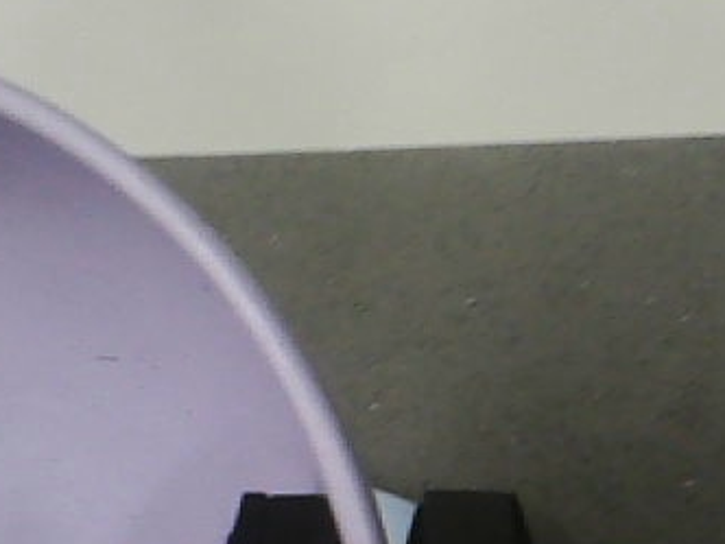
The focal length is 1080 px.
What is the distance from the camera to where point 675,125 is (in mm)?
620

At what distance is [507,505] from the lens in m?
0.109

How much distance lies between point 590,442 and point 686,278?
0.111 m

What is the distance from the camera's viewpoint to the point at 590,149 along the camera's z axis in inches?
24.31

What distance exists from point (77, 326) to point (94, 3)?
1.773 feet

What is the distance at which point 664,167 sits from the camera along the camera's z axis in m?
0.594

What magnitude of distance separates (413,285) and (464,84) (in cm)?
14.1

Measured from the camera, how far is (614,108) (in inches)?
24.46

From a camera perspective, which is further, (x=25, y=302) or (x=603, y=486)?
(x=603, y=486)

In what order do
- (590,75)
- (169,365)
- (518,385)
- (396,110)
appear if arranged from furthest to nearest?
(396,110) → (590,75) → (518,385) → (169,365)

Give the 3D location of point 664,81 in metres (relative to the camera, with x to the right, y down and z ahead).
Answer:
(0.169, -0.106, 0.603)

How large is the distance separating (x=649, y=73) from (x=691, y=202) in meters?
0.082

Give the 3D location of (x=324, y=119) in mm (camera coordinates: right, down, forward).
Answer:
(-23, -95, 673)

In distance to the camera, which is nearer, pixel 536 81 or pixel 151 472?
pixel 151 472

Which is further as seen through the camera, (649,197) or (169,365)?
(649,197)

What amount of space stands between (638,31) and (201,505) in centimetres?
49.3

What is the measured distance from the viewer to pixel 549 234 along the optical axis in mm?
569

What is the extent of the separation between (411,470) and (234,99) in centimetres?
30.1

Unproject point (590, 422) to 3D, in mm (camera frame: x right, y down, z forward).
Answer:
(101, 67, 473)

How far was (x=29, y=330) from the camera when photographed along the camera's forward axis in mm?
156

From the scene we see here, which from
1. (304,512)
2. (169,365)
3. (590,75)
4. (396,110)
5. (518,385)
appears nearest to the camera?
(304,512)

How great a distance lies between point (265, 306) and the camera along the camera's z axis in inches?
4.18

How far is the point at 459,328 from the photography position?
0.531m
